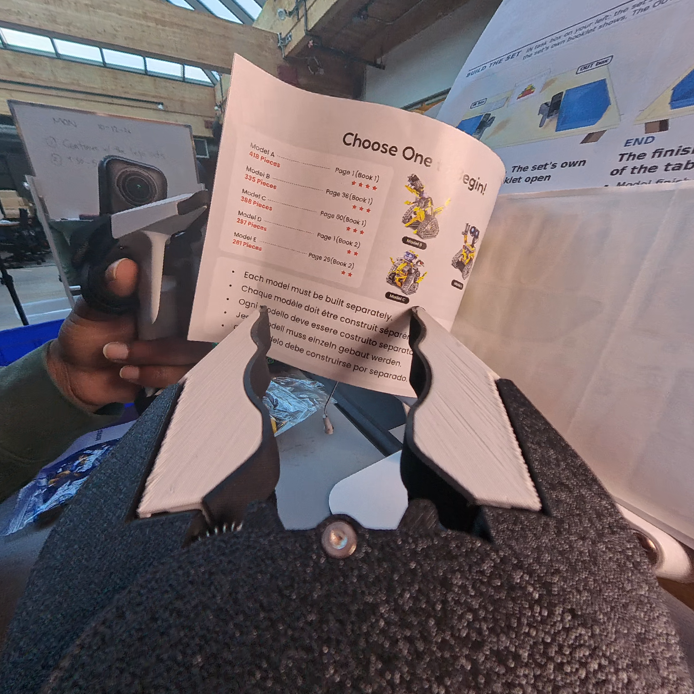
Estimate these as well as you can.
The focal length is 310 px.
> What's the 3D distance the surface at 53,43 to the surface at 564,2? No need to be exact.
7.84 meters.
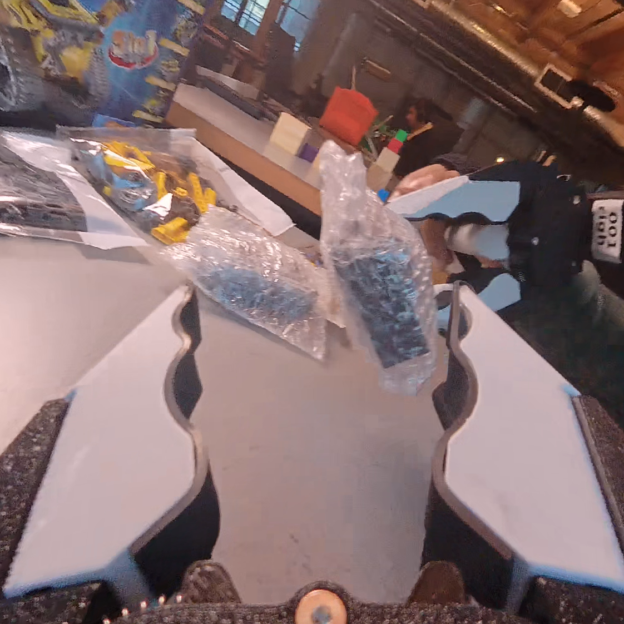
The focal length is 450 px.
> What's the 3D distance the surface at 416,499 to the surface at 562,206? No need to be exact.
0.22 meters.
